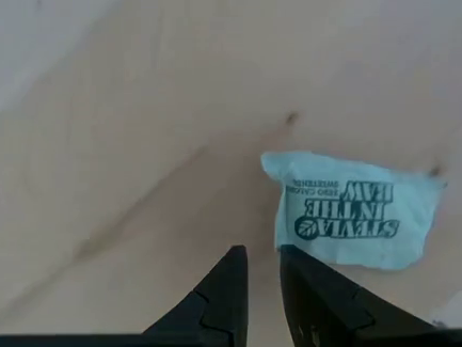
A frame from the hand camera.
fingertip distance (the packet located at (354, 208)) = 1.4 inches
